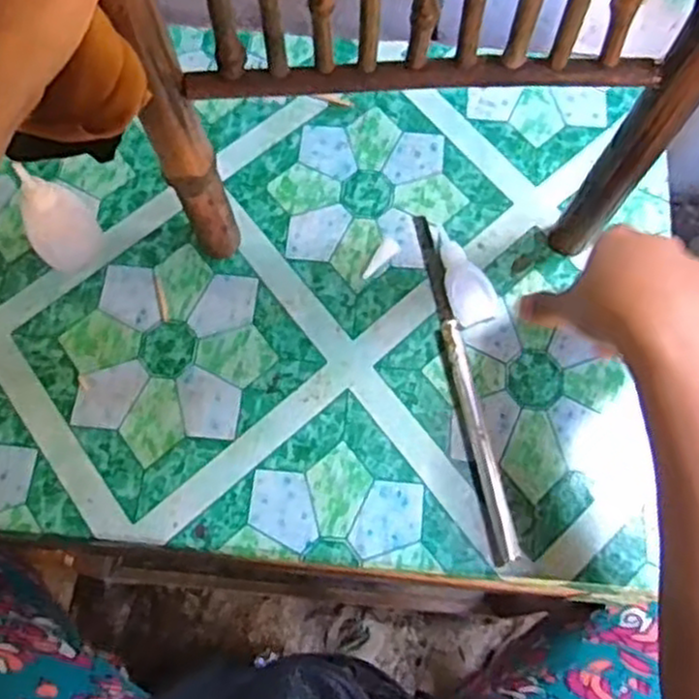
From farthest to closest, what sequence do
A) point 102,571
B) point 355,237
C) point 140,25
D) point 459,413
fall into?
point 102,571
point 355,237
point 459,413
point 140,25

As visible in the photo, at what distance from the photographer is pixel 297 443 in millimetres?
478

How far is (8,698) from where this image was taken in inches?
19.88

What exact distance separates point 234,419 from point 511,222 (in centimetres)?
23.9

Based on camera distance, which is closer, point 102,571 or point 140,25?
point 140,25

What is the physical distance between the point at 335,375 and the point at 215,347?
3.28 inches

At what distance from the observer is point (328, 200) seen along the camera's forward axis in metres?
0.540

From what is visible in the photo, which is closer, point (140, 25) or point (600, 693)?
point (140, 25)

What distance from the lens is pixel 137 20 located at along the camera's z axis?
1.016 ft

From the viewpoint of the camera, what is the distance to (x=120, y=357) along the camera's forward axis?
497mm

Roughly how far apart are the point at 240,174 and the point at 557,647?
0.433m

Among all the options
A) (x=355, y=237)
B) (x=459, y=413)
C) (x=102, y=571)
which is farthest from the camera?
(x=102, y=571)

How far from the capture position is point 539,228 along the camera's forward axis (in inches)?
20.89

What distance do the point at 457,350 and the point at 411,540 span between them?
0.408 feet

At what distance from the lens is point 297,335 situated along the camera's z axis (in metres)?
0.505

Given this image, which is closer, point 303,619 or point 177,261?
point 177,261

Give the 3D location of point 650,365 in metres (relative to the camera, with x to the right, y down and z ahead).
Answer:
(0.141, 0.008, 0.350)

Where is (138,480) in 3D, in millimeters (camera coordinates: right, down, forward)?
(-132, 82, 469)

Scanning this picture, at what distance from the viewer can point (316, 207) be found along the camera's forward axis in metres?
0.538

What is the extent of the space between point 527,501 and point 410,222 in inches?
8.21

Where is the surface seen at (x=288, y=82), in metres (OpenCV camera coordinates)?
(-0.030, -0.130, 0.364)

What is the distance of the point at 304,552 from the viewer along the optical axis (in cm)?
45.4

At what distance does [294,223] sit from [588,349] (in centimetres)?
22.2
